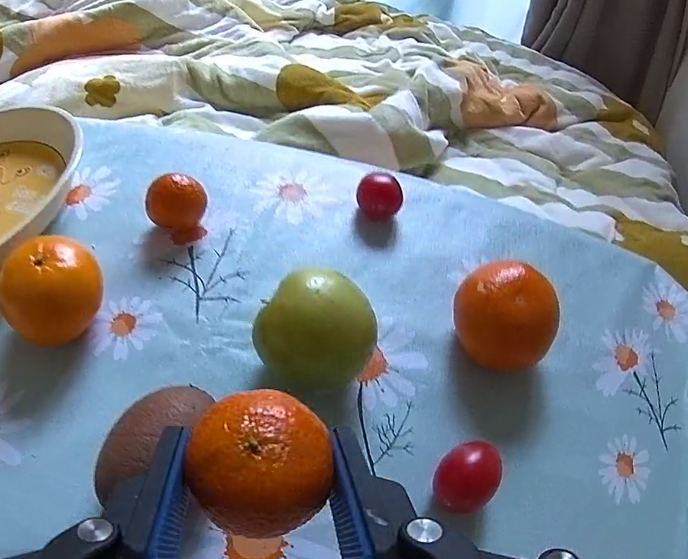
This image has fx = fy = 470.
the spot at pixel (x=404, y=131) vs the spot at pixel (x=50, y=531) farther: spot at pixel (x=404, y=131)
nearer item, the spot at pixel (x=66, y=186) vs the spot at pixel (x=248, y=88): spot at pixel (x=66, y=186)
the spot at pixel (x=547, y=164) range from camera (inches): 29.3
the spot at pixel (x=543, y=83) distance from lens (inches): 36.3
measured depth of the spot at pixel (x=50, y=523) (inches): 6.2
